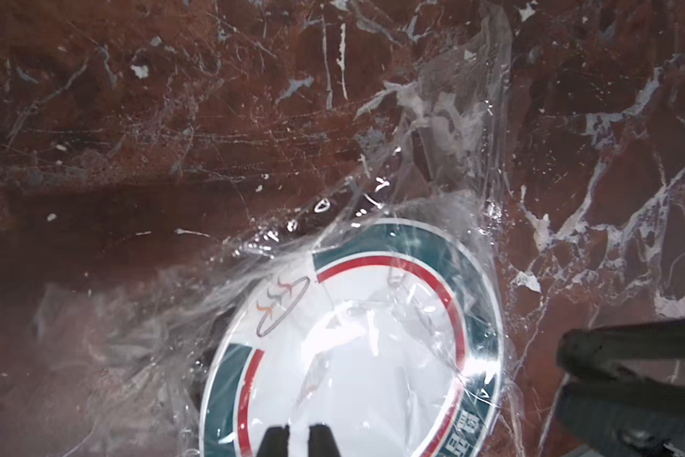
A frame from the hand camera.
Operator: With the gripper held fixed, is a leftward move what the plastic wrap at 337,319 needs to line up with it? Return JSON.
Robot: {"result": true}
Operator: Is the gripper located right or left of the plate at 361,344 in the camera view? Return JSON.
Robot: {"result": "left"}
